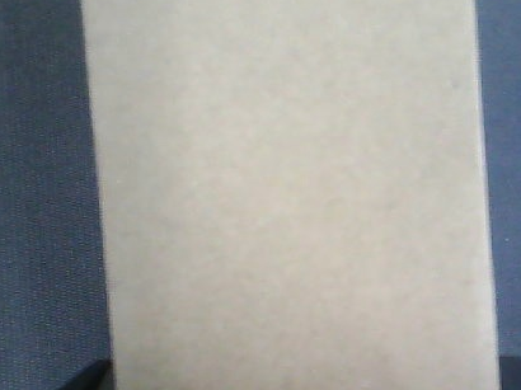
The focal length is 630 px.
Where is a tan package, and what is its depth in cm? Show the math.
Location: (285, 88)
Edge pixels: (107, 260), (487, 234)
Span in the image = √((487 - 107)² + (260 - 234)²) = 381 px
Real span ≈ 4.6 cm
Distance from the camera = focal length × real span / span in the image = 630 × 4.6 / 381 = 7.6 cm
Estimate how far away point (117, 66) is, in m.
0.077
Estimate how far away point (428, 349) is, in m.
0.076
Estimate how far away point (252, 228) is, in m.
0.076
